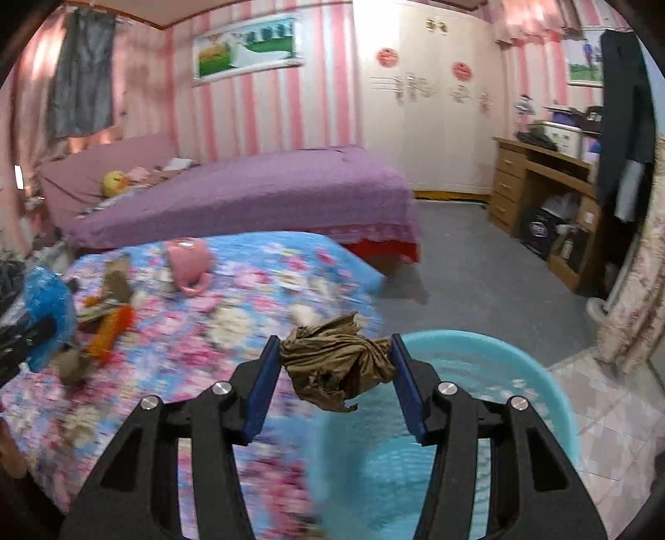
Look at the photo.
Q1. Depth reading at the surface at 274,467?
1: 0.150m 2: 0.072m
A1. 1

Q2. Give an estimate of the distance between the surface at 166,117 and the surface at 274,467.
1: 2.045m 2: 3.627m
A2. 2

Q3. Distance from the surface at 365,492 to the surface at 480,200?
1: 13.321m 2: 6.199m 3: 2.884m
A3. 3

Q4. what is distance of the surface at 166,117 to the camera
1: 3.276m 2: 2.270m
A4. 2

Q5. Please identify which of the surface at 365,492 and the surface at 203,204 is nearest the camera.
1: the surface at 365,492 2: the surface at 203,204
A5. 1

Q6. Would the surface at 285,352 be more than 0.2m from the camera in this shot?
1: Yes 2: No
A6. 2

